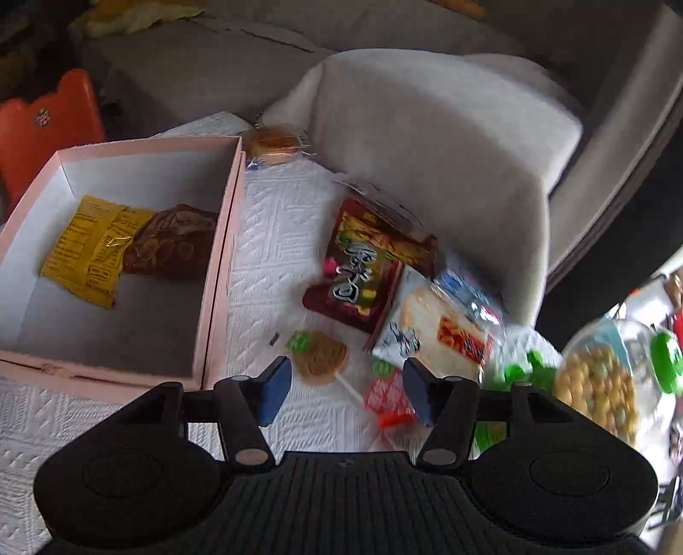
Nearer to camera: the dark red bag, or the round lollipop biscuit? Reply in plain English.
That would be the round lollipop biscuit.
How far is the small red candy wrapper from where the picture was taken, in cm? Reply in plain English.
Estimated at 19.4 cm.
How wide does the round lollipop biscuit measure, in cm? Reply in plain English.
It's about 4.0 cm across.
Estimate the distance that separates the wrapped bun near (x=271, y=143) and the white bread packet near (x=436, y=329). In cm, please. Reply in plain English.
Somewhere around 24.6 cm.
